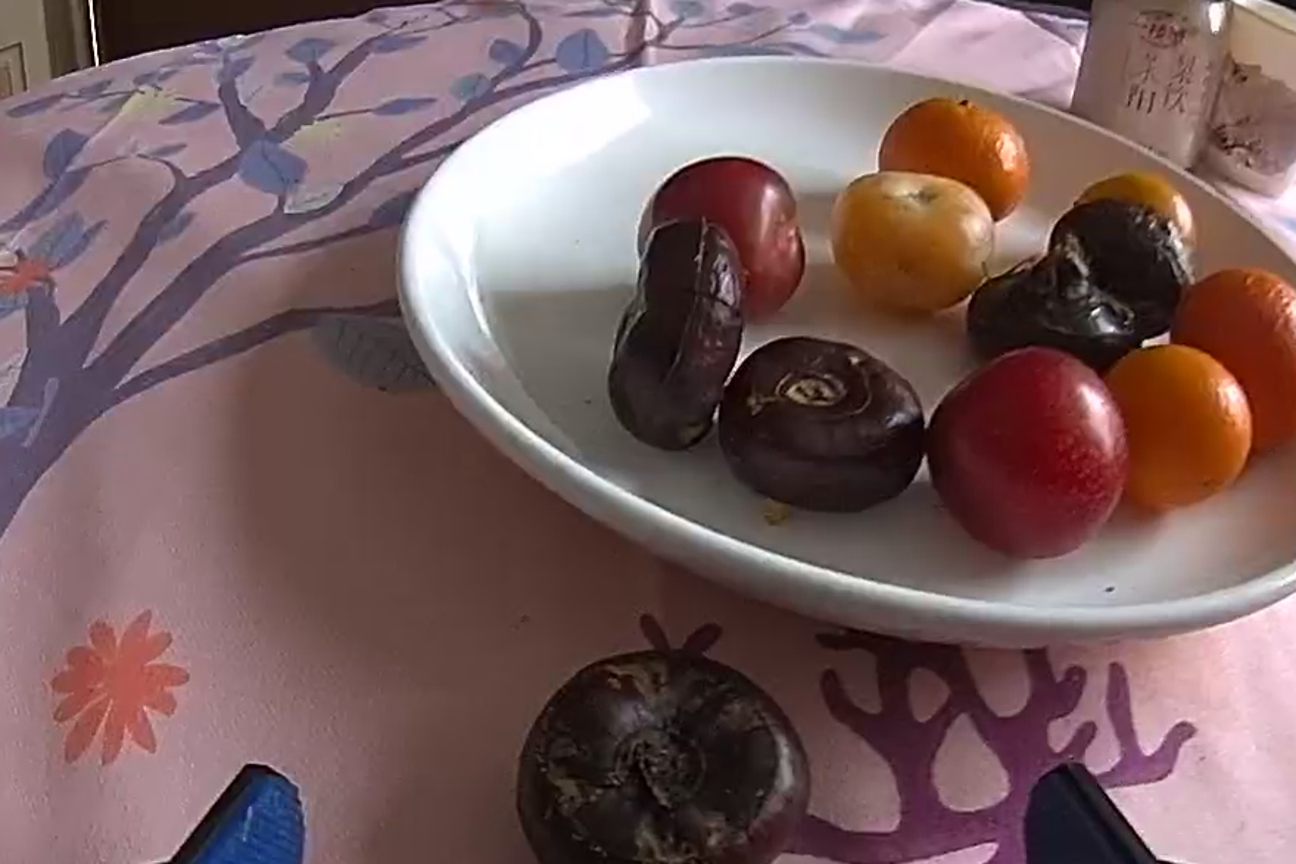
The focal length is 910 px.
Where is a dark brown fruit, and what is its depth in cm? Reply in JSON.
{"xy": [660, 770], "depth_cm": 12.4}
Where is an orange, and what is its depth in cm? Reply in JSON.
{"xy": [1249, 318], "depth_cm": 17.1}
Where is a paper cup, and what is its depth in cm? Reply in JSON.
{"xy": [1290, 66], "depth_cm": 28.2}
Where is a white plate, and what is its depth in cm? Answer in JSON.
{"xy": [522, 259], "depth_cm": 22.9}
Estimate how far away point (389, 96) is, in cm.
34.6
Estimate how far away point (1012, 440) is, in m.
0.150
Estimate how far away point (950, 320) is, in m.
0.226
